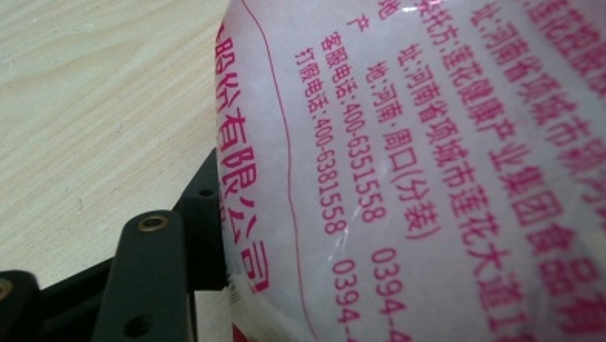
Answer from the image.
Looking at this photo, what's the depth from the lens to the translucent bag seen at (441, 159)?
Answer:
Maybe 0.059 metres.
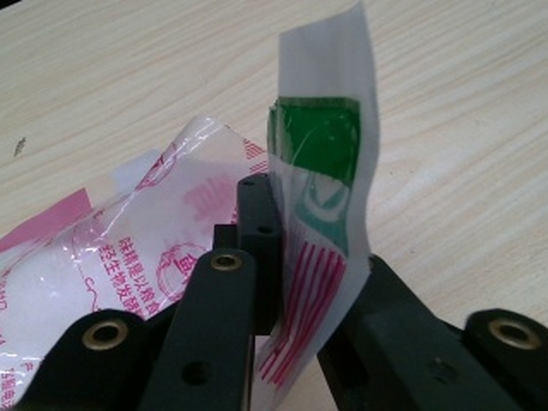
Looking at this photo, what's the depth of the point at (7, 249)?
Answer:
Maybe 0.181 metres.
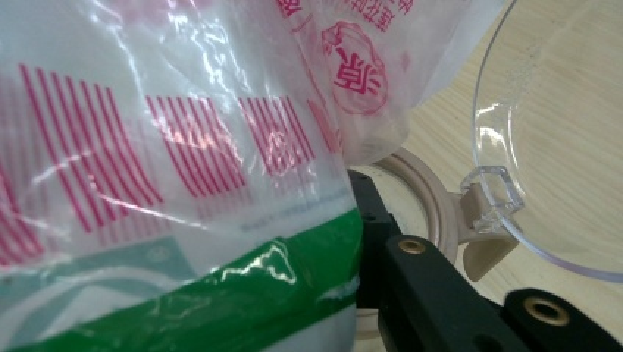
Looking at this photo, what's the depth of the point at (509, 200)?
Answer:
Maybe 0.101 metres.
